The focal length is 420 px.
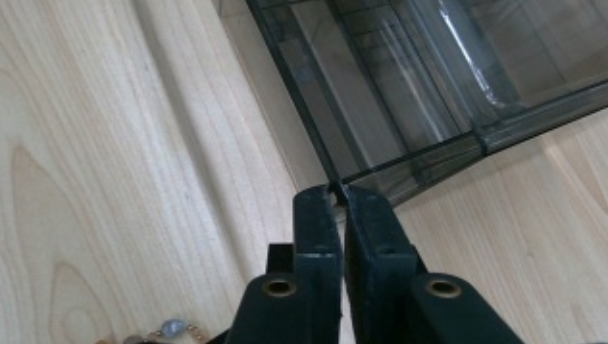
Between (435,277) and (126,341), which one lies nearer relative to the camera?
(435,277)

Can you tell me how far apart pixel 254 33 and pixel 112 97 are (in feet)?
0.27

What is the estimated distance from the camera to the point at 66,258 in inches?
6.88

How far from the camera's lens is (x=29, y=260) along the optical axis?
172mm

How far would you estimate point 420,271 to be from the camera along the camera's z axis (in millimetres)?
76

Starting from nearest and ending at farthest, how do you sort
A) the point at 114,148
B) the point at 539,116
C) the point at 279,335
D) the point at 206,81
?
the point at 279,335 → the point at 539,116 → the point at 114,148 → the point at 206,81

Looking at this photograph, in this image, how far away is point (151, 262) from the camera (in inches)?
7.14

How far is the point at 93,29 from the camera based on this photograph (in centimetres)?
21.2

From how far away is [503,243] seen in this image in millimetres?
222

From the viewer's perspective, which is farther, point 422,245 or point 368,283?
point 422,245

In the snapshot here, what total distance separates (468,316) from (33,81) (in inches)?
8.39

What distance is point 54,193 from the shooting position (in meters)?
0.18

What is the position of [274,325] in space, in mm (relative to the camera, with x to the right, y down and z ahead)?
(-4, 23, 61)

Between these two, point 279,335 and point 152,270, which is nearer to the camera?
point 279,335

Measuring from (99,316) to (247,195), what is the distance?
3.23 inches

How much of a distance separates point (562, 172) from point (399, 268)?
21.9 centimetres

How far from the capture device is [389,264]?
0.07m

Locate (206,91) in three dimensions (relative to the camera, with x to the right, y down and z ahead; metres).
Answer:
(-0.049, -0.041, 0.214)

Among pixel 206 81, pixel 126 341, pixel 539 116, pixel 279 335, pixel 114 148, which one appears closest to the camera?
pixel 279 335

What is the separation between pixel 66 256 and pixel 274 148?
10.5 cm

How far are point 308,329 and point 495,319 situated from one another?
0.091ft

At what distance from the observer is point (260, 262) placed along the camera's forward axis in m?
0.19

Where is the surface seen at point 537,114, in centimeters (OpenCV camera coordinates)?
(6.6, -1.6, 12.0)
